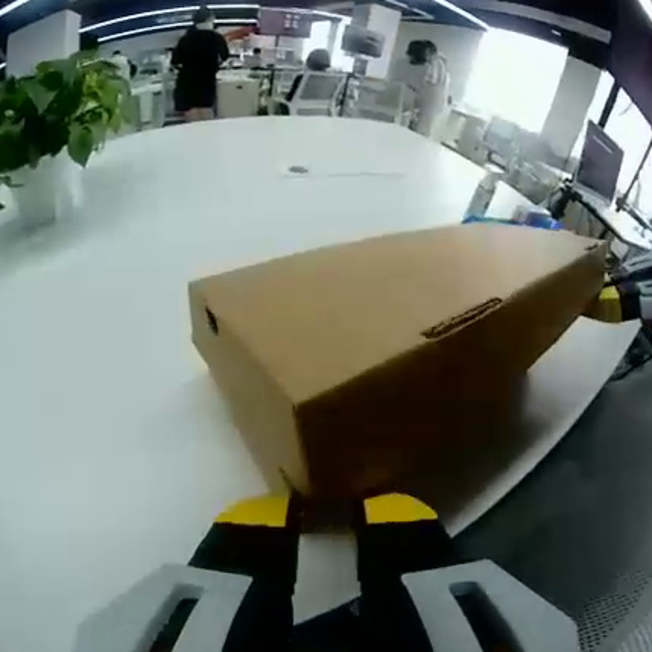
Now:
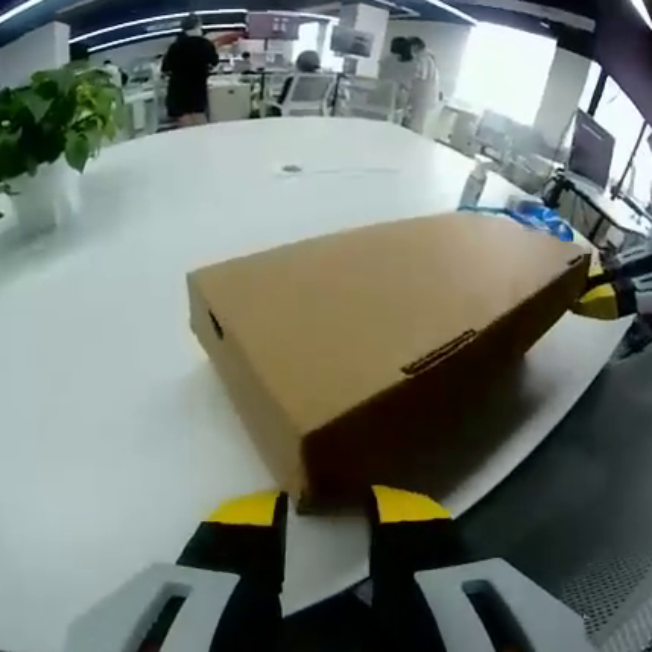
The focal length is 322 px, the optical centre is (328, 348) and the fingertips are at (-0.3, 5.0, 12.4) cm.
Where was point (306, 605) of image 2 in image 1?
[308, 617]
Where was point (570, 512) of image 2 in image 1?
[566, 537]
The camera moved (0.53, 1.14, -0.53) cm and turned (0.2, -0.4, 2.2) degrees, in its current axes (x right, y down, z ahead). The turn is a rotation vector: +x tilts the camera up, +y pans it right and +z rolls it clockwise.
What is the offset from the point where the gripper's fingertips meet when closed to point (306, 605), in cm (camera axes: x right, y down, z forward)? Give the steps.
In image 1: (308, 617)
Lens distortion: too large to triangulate
Depth ≈ 15.3 cm
Right of the camera ≈ -1.4 cm
Down from the camera ≈ 16.1 cm
Offset = (right, down, depth) - fingertips = (-1.4, 16.1, 15.3) - (-0.3, 5.0, 12.4) = (-1.1, 11.1, 2.9) cm
Between the fingers? no
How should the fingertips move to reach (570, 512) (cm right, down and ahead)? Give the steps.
In image 1: (566, 537)
Lens distortion: too large to triangulate
Depth ≈ 16.8 cm
Right of the camera ≈ 18.5 cm
Down from the camera ≈ 12.6 cm
Offset = (right, down, depth) - fingertips = (18.5, 12.6, 16.8) - (-0.3, 5.0, 12.4) = (18.8, 7.6, 4.4) cm
Between the fingers? no
